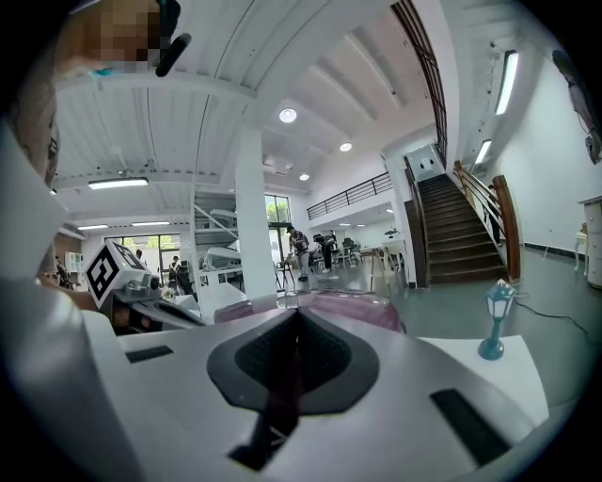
Q: Estimate depth: the spot at [358, 172].
A) 6.5 m
B) 4.3 m
A: A
Q: How far off is the spot at [377, 202] from the spot at [401, 184]?
A) 4.3 m
B) 2.9 m
A: A
Q: How far is the spot at [427, 271] located from the spot at [326, 159]?
A) 1.8 m
B) 3.7 m
C) 16.5 m
D) 7.9 m
A: D
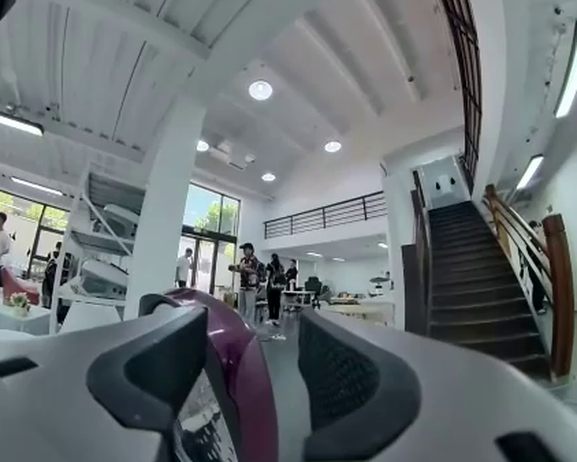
Q: Estimate depth: the spot at [375, 287].
A) 2.5 m
B) 20.7 m
C) 5.1 m
D) 10.2 m
A: C
Q: How far off is the spot at [375, 287] from the spot at [229, 164]?
A) 6.3 m
B) 3.0 m
C) 13.1 m
D) 27.1 m
A: A
Q: How far is the spot at [331, 207] located from the spot at [293, 47]?
A) 7.3 m
B) 3.5 m
C) 5.1 m
A: C
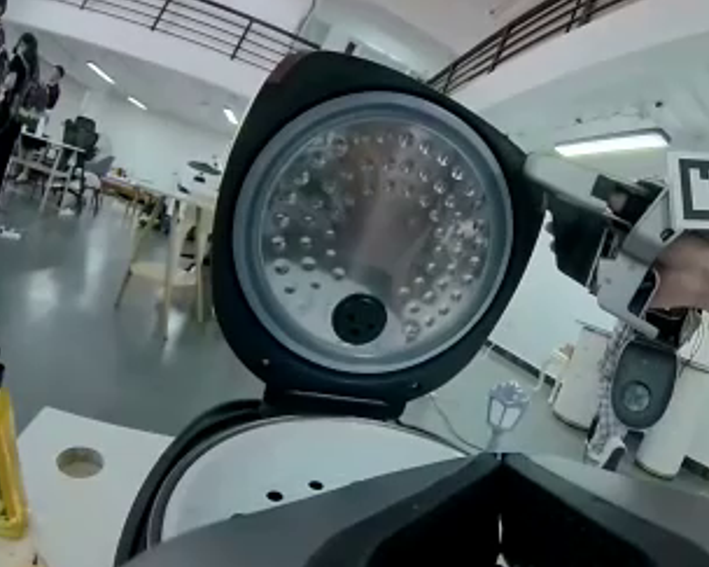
Q: Estimate depth: the spot at [658, 229].
A) 0.4 m
B) 0.2 m
A: B
Q: How far off is the spot at [362, 17] from the spot at [176, 250]?
A) 6.3 m
B) 9.4 m
C) 4.3 m
A: A
Q: How far is the spot at [316, 26] located from the spot at [469, 22]?
A) 4.2 m
B) 3.0 m
A: B
